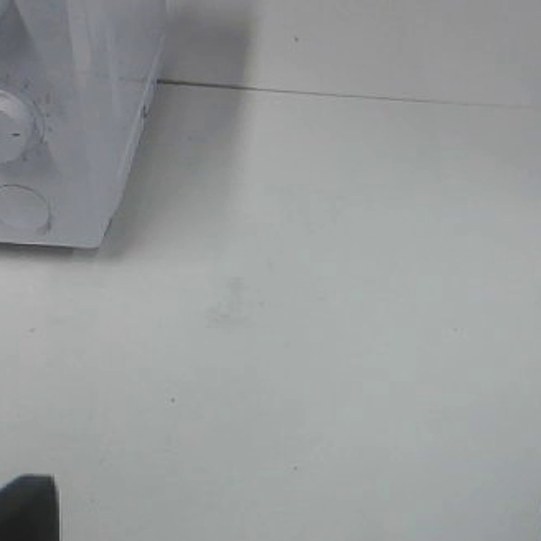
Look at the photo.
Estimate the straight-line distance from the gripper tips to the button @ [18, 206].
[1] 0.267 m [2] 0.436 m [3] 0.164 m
[2] 0.436 m
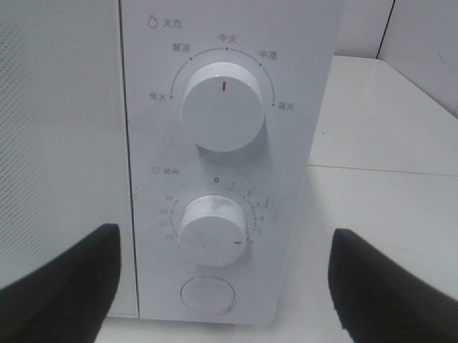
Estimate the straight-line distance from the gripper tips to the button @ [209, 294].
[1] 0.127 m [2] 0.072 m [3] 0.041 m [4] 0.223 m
[1] 0.127 m
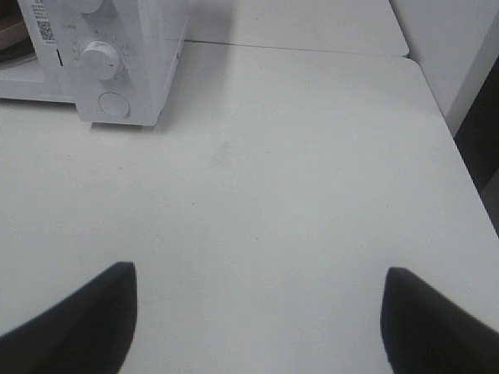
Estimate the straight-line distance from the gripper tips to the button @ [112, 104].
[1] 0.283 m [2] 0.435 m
[2] 0.435 m
